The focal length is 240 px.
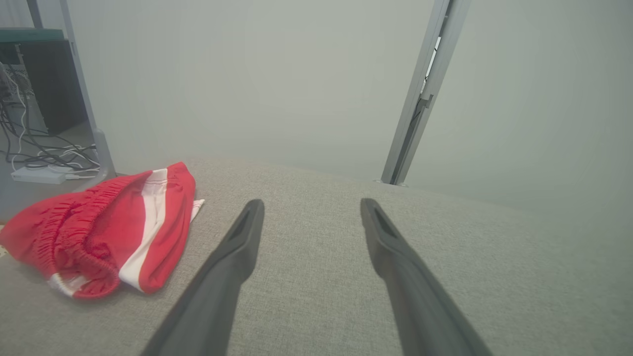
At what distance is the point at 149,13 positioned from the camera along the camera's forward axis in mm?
597

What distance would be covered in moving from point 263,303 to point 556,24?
777 mm

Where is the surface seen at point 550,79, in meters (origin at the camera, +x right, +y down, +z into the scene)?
(0.547, -0.257, 0.540)

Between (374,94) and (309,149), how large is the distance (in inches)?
9.09

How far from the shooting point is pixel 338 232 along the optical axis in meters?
0.28

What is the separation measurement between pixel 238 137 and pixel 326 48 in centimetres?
35.3

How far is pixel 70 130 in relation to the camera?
1303 mm

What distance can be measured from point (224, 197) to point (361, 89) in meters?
0.46

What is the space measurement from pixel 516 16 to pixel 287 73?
52.6 centimetres

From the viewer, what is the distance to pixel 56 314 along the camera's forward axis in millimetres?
171

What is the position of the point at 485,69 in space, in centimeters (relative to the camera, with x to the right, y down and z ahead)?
(39.7, -28.2, 55.6)

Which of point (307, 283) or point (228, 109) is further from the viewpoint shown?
point (228, 109)

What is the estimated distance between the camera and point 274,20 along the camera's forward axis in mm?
568

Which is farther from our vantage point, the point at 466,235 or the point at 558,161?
the point at 558,161

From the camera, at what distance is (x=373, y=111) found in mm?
636

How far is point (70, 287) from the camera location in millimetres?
170

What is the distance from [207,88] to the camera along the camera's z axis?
0.67 meters

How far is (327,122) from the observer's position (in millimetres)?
669

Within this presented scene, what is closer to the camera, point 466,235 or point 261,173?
point 466,235

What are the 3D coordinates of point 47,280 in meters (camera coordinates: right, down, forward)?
(-0.198, 0.067, 0.168)

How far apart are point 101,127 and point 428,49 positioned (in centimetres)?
101.2

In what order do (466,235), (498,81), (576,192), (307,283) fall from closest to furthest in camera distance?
(307,283) < (466,235) < (498,81) < (576,192)

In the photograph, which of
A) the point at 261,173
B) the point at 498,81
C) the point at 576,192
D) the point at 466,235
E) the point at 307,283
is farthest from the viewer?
the point at 576,192
